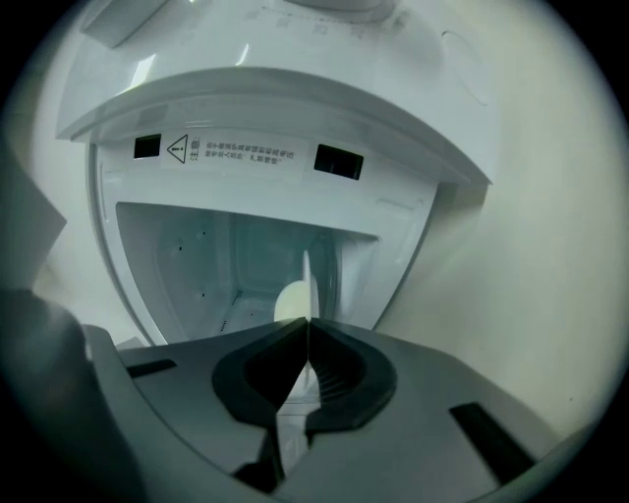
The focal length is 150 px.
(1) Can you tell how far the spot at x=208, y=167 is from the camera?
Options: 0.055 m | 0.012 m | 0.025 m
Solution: 0.055 m
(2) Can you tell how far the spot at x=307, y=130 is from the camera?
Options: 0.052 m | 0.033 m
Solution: 0.052 m
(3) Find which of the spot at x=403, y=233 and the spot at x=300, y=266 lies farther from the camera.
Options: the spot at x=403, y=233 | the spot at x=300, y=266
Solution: the spot at x=300, y=266
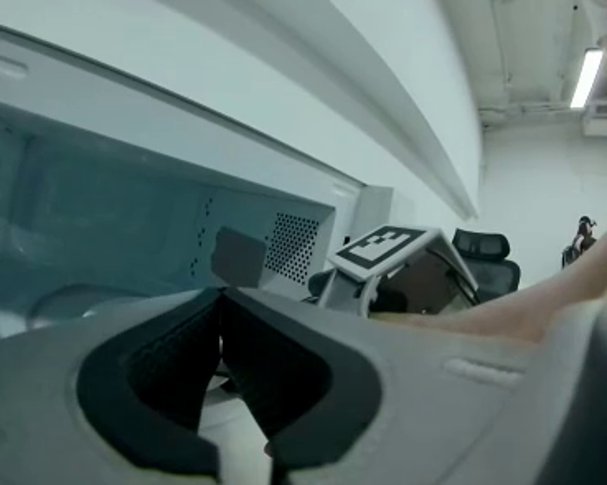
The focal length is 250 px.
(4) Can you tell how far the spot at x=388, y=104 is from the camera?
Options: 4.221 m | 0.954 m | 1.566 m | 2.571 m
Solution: 0.954 m
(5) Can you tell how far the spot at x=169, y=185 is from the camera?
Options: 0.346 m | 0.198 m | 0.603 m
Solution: 0.346 m
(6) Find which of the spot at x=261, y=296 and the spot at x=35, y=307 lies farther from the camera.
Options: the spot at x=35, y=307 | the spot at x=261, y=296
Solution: the spot at x=35, y=307
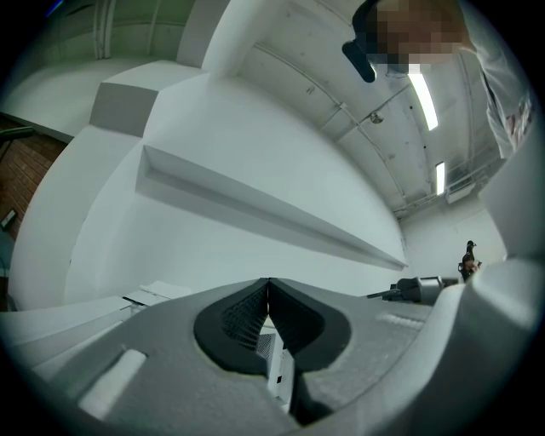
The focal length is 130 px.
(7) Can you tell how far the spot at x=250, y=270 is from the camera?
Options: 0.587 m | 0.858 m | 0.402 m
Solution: 0.587 m
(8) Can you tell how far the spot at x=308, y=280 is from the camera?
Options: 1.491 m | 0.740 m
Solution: 0.740 m
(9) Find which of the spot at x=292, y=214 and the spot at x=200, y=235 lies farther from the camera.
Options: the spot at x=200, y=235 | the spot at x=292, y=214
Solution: the spot at x=292, y=214
